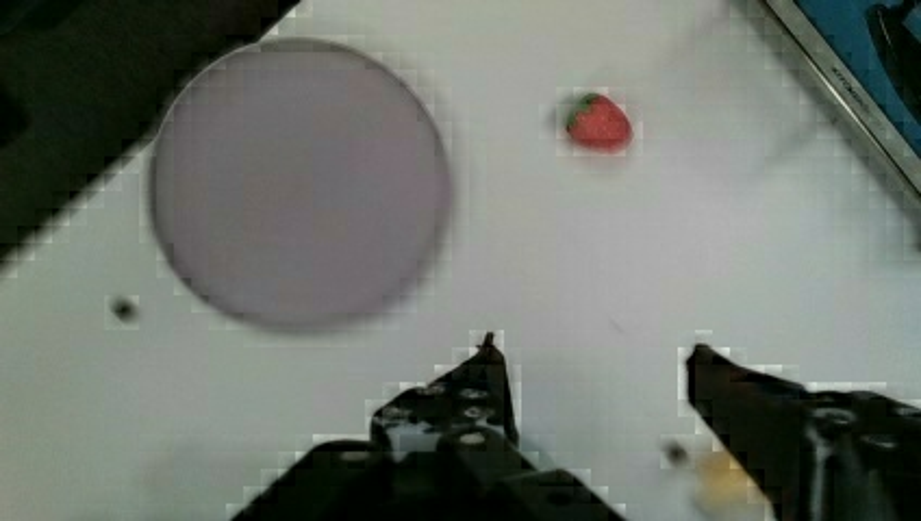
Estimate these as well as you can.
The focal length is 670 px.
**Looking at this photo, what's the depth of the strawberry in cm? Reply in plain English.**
From the lens, the strawberry is about 52.2cm away.

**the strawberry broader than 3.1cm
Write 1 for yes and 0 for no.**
1

